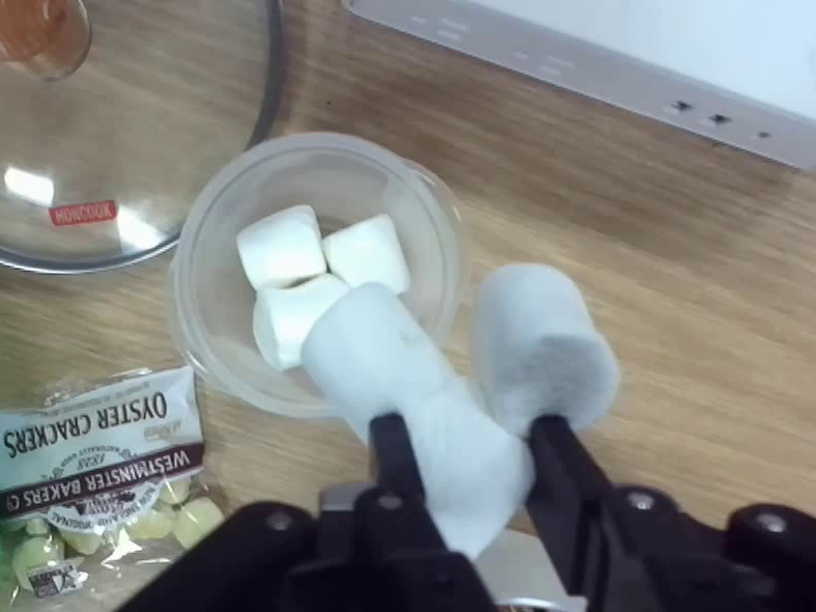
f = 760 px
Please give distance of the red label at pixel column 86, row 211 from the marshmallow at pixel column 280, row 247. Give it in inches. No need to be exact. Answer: 3in or so.
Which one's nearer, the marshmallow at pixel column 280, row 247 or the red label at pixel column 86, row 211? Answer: The marshmallow, I think.
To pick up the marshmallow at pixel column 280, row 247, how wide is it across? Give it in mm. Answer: 27mm
